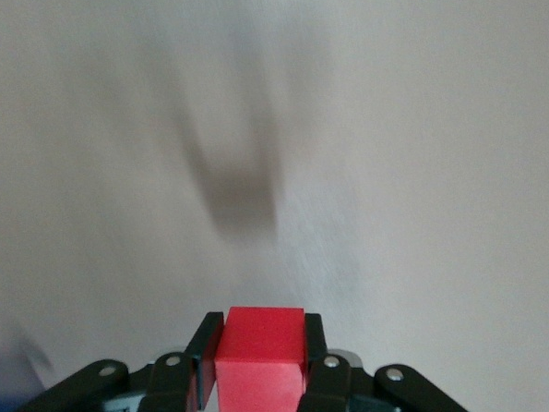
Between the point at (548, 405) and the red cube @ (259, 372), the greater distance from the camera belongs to the point at (548, 405).
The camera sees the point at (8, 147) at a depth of 7.2 inches.
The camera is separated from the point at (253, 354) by 5.0 inches.
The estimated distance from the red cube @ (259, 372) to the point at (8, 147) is 6.5 inches.
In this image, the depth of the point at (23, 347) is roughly 9.1 inches.
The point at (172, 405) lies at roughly 3.4 inches from the camera.
